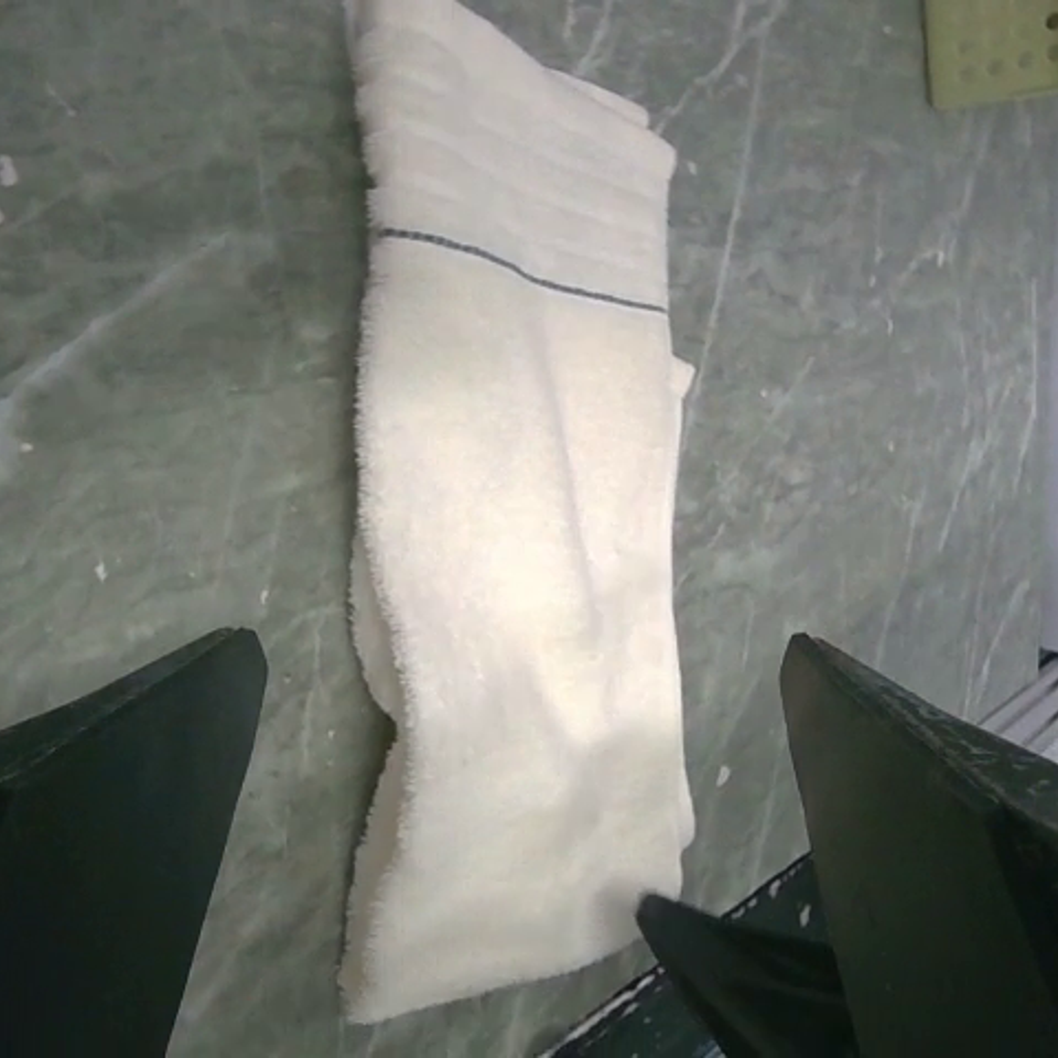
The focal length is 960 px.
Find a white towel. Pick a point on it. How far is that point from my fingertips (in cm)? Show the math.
Where the fingertips would meet: pixel (518, 646), depth ≈ 14.9 cm
White towel: pixel (523, 380), depth ≈ 30.0 cm
Ahead = object depth − fingertip depth = 30.0 − 14.9 = 15.1 cm
Right of the fingertips ≈ -0.5 cm
Down from the fingertips ≈ -6.6 cm
Straight-line distance = √(ahead² + right² + down²) = √(15.1² + (-0.5)² + (-6.6)²) = 16.5 cm
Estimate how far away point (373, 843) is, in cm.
29.7
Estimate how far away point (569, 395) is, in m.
0.33
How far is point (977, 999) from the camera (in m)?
0.08
